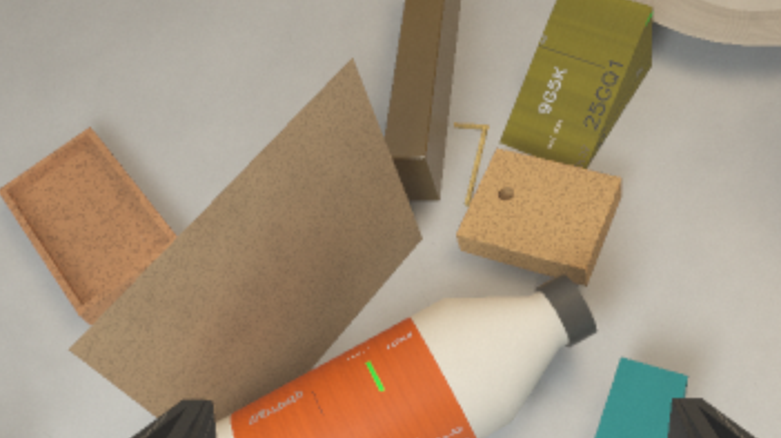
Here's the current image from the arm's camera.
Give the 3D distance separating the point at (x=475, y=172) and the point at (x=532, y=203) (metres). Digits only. 0.046
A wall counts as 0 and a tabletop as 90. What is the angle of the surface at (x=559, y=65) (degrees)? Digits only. 60
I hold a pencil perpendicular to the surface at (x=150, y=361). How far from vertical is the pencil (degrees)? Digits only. 90
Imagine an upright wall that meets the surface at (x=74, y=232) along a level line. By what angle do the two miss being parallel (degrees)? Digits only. 90
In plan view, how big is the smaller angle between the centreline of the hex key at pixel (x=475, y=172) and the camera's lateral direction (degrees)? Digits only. 76
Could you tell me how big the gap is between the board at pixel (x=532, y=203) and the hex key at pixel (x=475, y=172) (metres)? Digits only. 0.006
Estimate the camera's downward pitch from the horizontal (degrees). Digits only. 55
